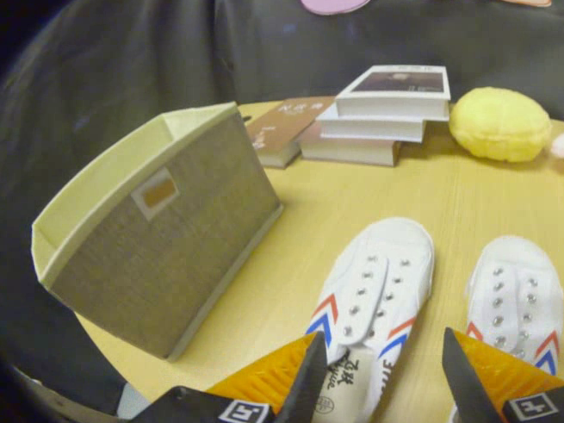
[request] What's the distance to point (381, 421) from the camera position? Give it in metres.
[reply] ~0.159 m.
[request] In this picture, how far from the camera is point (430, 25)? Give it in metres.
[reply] ~0.514 m.
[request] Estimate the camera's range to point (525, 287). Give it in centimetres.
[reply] ~14.7 cm.
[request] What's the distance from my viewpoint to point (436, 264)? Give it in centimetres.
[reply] ~24.5 cm.
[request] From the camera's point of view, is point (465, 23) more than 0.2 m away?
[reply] Yes.
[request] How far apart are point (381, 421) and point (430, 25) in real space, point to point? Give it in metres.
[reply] ~0.889 m.
